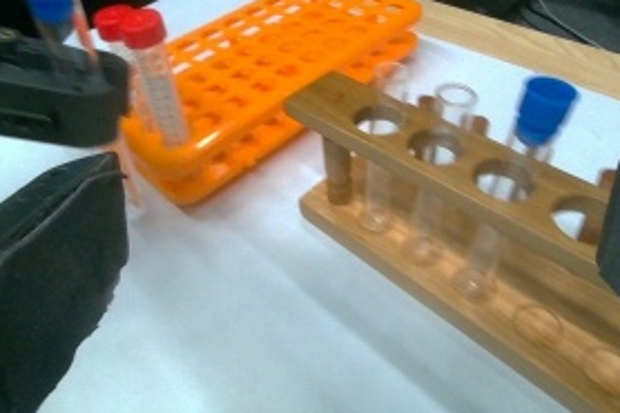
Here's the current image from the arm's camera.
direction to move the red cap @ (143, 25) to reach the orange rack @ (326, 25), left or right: right
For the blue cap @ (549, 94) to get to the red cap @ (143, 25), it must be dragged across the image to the left.
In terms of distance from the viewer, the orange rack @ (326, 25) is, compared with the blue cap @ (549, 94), farther.
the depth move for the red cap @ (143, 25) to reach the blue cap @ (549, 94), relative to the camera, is closer
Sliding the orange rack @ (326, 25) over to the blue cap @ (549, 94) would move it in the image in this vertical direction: down.
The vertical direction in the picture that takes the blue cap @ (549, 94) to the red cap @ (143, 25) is up.
